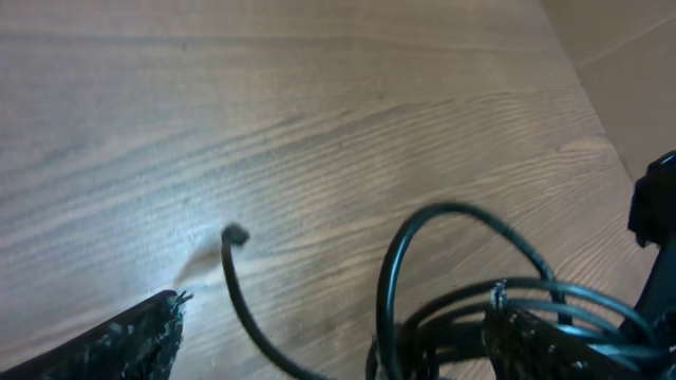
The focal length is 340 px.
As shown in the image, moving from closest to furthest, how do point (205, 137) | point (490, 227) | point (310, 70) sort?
point (205, 137) < point (310, 70) < point (490, 227)

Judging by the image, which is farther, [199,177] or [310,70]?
[310,70]

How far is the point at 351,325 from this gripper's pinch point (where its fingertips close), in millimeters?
232

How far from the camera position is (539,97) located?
0.645 meters

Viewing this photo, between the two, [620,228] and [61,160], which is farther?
[620,228]

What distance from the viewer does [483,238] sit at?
43.9 centimetres

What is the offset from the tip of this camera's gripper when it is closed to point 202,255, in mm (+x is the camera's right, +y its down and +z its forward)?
(-105, 17, 170)

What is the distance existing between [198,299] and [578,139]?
74.0cm

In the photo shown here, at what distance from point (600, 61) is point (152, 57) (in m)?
0.882

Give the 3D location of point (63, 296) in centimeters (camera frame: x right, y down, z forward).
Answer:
(-17.5, 6.7, 21.6)

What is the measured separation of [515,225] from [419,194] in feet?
0.589

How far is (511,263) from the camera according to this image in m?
0.451

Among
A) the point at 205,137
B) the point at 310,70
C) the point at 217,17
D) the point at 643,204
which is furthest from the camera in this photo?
the point at 310,70

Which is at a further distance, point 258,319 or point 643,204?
point 258,319

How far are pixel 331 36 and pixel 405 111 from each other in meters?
0.129

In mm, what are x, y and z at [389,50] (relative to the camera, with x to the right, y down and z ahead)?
(68, -189, 461)

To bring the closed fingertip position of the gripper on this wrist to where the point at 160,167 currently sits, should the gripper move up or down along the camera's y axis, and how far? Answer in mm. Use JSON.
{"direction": "up", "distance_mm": 52}

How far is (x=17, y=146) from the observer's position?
0.749ft

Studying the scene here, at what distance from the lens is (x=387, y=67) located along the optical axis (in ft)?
1.469

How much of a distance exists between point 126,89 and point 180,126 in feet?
0.160

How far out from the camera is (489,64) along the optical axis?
1.928 feet

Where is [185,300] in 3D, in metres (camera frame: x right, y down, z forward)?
(-0.112, 0.080, 0.249)

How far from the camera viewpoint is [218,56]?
326mm

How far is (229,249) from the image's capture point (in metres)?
0.277

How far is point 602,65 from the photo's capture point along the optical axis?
2.450ft

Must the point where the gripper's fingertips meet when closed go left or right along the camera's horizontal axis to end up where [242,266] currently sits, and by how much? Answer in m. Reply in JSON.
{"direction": "left", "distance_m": 0.077}

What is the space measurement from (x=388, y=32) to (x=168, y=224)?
1.242 ft
